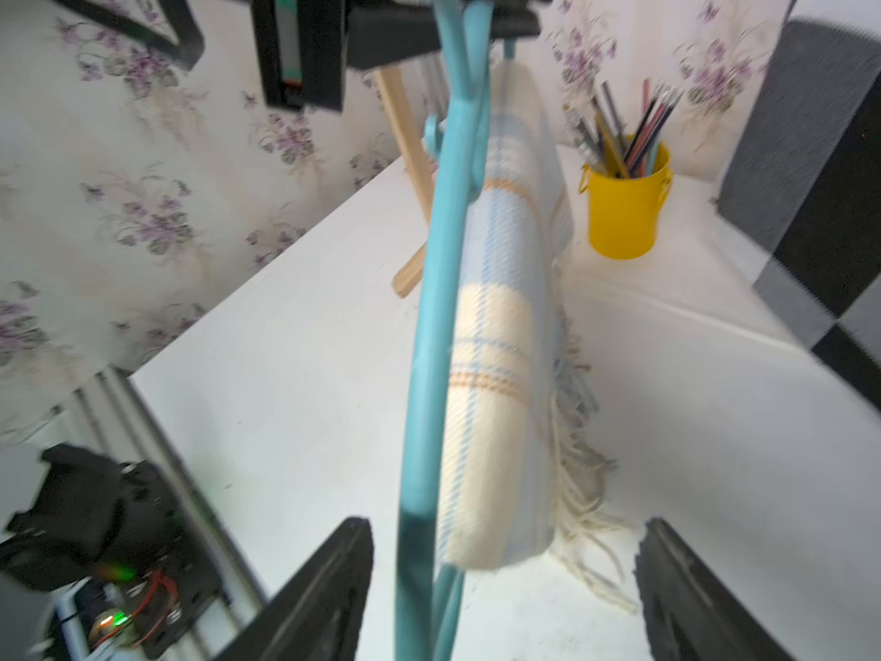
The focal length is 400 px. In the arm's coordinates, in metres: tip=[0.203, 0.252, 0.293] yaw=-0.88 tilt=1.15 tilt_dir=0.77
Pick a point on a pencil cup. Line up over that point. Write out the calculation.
Pencil cup: pixel (626, 208)
Spot straight below the gripper: (563, 622)
Error right in the picture ≈ 0.115 m
Error up in the picture ≈ 0.367 m
Picture right, in the arm's axes = (cos(yaw), sin(yaw)) = (cos(-0.88), sin(-0.88)) = (0.637, -0.771)
Picture up, in the arm's axes = (-sin(yaw), cos(yaw)) = (0.771, 0.637)
Move = error right * picture right + error up * picture up = 0.115 * (0.637, -0.771) + 0.367 * (0.771, 0.637) = (0.356, 0.145) m
Goal = tip + move = (0.203, 0.252) + (0.356, 0.145) = (0.559, 0.397) m
Length of the move = sqrt(0.356^2 + 0.145^2) = 0.384 m
Lined up to begin with (within 0.02 m)? 0.384 >= 0.02, so no
